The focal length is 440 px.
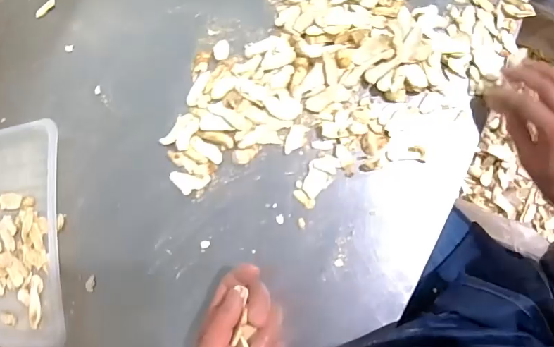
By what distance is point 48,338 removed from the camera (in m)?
0.433

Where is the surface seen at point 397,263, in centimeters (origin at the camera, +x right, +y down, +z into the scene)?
(11.7, 8.6, 40.6)

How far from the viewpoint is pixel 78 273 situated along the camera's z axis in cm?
44.6

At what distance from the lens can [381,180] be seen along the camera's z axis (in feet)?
1.359

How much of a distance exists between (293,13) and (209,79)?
11.3 centimetres

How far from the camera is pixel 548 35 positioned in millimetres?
611

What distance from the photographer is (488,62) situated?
414 millimetres

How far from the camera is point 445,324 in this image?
1.216 ft

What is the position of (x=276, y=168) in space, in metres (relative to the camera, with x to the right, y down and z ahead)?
(-0.001, -0.005, 0.433)

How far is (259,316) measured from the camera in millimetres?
356

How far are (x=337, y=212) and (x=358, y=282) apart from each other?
0.071 metres

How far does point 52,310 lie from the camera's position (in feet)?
1.406

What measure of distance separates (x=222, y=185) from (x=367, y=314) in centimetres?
19.4

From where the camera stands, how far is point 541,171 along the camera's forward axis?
35.5cm

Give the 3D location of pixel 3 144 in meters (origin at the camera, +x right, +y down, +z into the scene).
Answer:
(-0.345, -0.049, 0.470)
